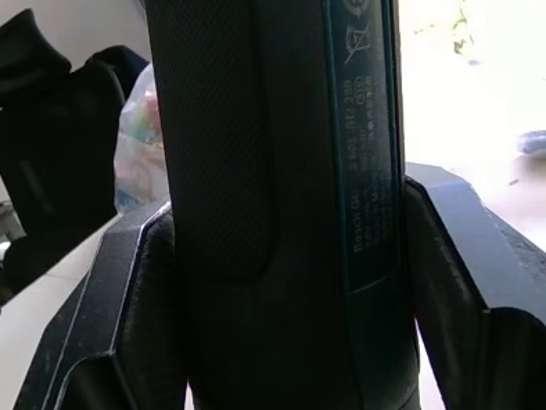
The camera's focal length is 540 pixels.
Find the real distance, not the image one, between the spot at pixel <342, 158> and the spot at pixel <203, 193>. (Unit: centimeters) Roughly 1.9 centimeters.
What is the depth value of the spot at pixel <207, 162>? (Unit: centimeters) Looks like 7.0 centimeters.
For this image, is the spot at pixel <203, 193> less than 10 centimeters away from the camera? Yes
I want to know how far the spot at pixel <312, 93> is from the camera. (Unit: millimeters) 66 millimeters from the camera.
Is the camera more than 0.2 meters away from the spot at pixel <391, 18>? No
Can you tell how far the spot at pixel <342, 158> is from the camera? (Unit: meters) It's 0.069 meters away.
